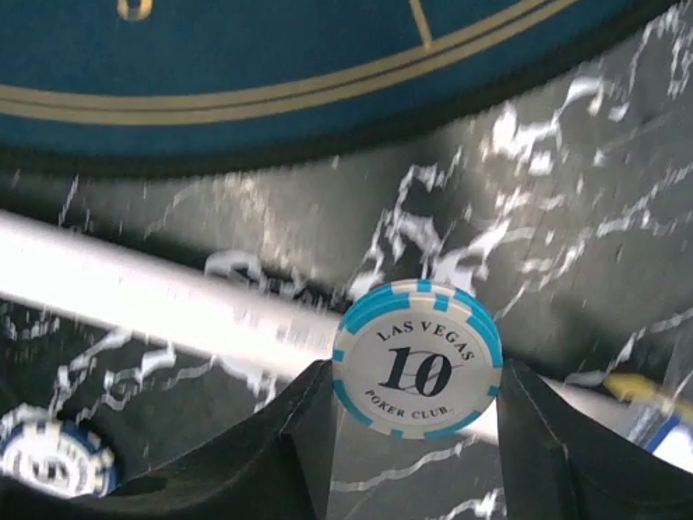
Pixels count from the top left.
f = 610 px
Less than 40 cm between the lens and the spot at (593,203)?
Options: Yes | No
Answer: Yes
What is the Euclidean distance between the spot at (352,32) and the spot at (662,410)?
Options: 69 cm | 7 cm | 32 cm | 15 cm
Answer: 15 cm
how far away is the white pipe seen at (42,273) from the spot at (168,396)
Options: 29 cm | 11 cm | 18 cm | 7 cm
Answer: 7 cm
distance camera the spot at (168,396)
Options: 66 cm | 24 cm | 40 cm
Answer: 24 cm
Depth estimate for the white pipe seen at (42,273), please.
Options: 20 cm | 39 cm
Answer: 20 cm
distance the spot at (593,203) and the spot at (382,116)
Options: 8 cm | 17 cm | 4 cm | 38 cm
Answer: 8 cm
